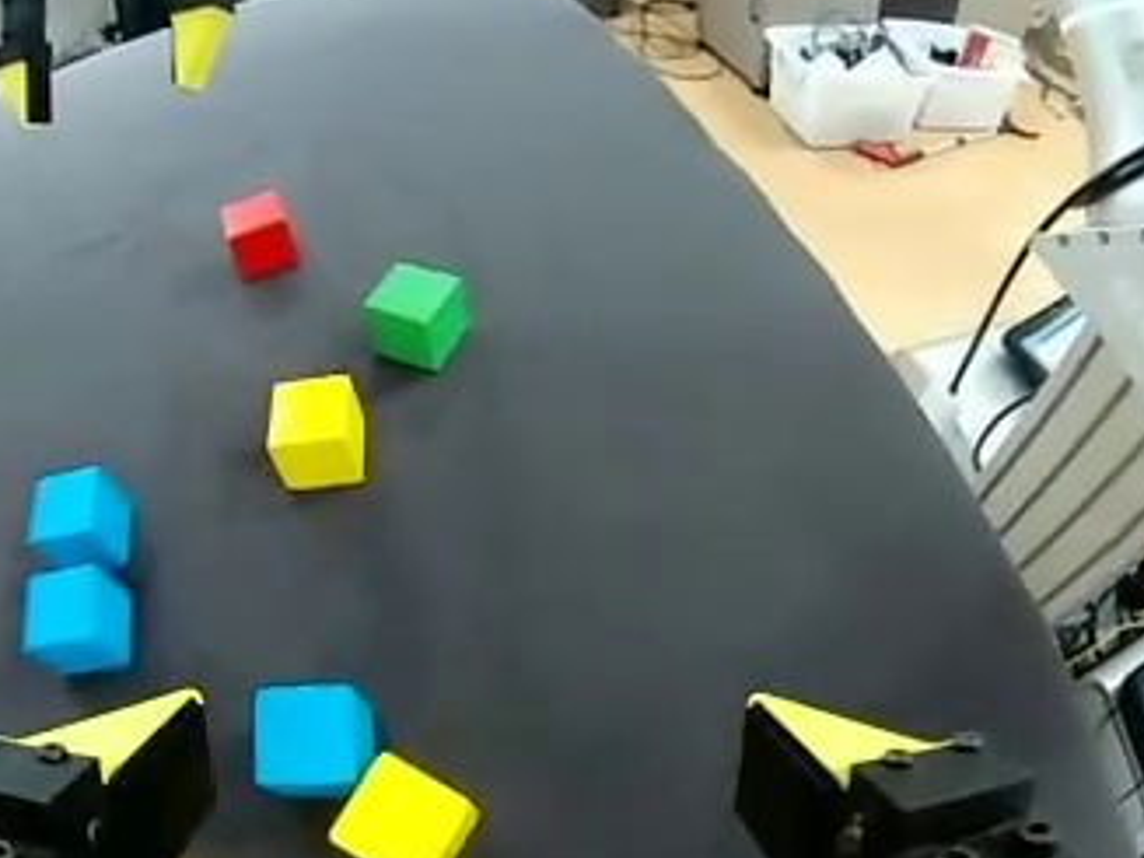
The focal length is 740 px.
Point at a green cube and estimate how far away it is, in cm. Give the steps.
Location: (418, 313)
Edge pixels: (370, 299), (466, 331)
Span in pixels = √((466 − 370)² + (331 − 299)²) = 101 px
Actual span ≈ 4.3 cm
Distance = focal length × actual span / span in pixels = 740 × 4.3 / 101 = 31.5 cm
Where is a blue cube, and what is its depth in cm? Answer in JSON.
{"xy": [309, 726], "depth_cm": 19.8}
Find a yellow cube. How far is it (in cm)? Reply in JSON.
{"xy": [404, 821], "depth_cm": 18.0}
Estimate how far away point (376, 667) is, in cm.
23.8
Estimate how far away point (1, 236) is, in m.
0.43
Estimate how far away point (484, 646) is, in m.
0.24
